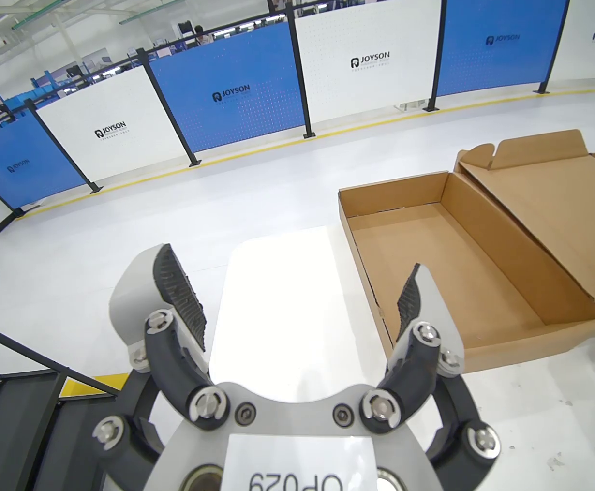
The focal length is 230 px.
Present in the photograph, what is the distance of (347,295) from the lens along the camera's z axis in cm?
34.1

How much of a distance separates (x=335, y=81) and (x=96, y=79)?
2.229m

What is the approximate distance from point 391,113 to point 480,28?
3.412 ft

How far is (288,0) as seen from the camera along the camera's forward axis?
1.806 meters

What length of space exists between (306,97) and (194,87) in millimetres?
1068

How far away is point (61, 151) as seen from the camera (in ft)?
7.216

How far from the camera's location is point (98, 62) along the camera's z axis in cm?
281.3

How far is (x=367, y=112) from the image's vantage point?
247.5cm

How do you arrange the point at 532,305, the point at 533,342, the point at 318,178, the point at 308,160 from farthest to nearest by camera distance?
the point at 308,160, the point at 318,178, the point at 532,305, the point at 533,342

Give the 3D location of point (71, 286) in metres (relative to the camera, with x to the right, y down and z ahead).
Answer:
(-1.625, 0.290, 1.525)

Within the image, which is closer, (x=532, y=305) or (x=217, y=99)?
(x=532, y=305)

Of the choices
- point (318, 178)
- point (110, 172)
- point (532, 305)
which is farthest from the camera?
point (110, 172)

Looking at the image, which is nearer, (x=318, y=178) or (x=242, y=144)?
(x=318, y=178)

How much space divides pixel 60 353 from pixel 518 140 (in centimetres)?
212.3

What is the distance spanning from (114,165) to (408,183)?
304.9 cm

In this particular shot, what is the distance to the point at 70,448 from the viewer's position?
2.075 ft

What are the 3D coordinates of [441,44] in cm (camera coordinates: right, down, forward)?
(134.7, -187.7, 209.1)

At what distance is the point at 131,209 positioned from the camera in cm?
210.6

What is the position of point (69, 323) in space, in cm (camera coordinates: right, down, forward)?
(-144.3, 49.5, 132.5)

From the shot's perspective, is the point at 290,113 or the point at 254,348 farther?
the point at 290,113

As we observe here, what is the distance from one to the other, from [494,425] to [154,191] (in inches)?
107.52

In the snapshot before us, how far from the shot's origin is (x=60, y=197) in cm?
259.2

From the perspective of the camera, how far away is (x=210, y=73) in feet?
6.662
